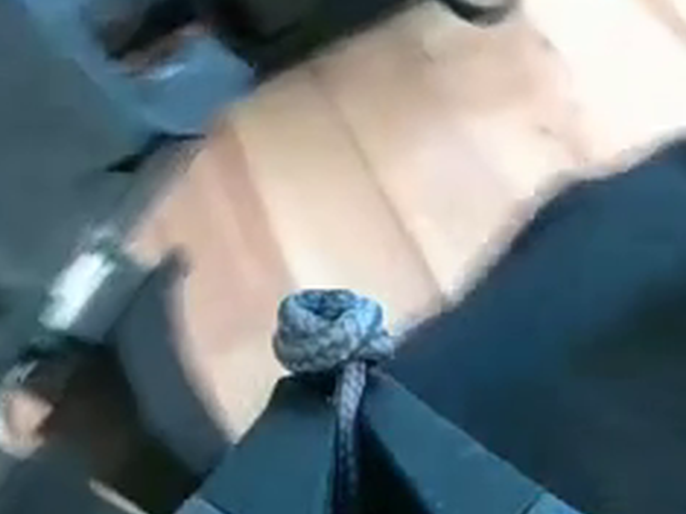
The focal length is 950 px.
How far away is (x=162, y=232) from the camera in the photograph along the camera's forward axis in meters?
0.40

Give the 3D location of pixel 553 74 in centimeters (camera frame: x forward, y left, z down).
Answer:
(38.3, -8.2, -7.2)

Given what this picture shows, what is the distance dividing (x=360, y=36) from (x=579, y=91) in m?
0.10

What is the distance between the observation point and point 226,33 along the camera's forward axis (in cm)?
40.5

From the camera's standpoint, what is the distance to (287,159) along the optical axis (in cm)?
39.6

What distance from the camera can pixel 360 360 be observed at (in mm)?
100

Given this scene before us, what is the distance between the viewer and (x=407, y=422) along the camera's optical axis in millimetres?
91

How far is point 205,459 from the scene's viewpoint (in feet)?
0.64

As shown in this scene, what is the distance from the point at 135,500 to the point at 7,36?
9.8cm

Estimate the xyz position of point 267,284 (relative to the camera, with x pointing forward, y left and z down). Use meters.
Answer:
(0.369, 0.030, 0.011)

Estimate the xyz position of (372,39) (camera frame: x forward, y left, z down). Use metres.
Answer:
(0.415, -0.012, -0.095)

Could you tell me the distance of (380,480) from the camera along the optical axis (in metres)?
0.09

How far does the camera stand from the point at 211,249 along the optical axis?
384 millimetres

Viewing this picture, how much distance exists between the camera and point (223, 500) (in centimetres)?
7.3

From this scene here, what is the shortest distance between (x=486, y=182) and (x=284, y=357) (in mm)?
276

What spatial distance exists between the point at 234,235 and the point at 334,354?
29.0cm

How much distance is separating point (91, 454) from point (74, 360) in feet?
0.07

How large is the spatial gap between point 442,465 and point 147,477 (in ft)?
0.39
